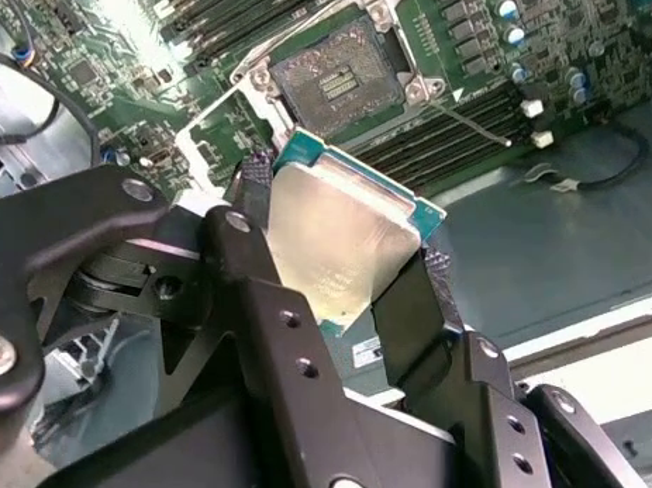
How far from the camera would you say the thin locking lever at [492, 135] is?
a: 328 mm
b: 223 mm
a: 328 mm
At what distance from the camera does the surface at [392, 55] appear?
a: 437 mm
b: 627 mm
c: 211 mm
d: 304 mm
d: 304 mm
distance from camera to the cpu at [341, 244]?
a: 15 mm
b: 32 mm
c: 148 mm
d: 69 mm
c: 148 mm
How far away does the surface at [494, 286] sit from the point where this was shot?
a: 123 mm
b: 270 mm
b: 270 mm
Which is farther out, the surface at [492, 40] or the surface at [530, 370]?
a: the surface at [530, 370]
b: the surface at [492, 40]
b: the surface at [492, 40]
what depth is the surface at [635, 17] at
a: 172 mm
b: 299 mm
b: 299 mm
